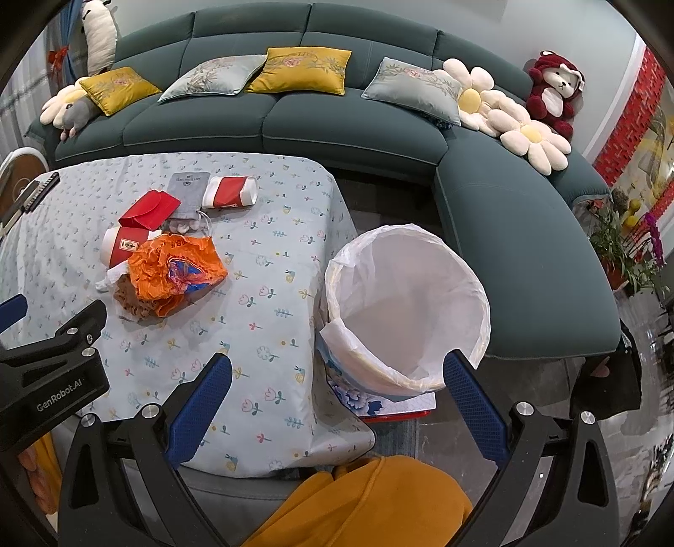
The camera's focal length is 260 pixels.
Could you estimate how far the surface at column 413, row 250 is from the camera? 43.0 centimeters
Which of the two, the surface at column 477, row 91 or the surface at column 358, row 379, is further from the camera? the surface at column 477, row 91
how far between the surface at column 519, row 246 and the surface at column 272, row 312 62.7 centimeters
What is the distance between the camera and the surface at column 272, row 312? 32.6 centimeters
How far is the surface at column 455, row 442 from me, looking through this camera? 65.0 centimeters
How far is the surface at column 454, row 172 from where the picture was taken? 78.0 centimeters
What is the distance between the camera and the surface at column 519, row 246? 56.8 centimeters
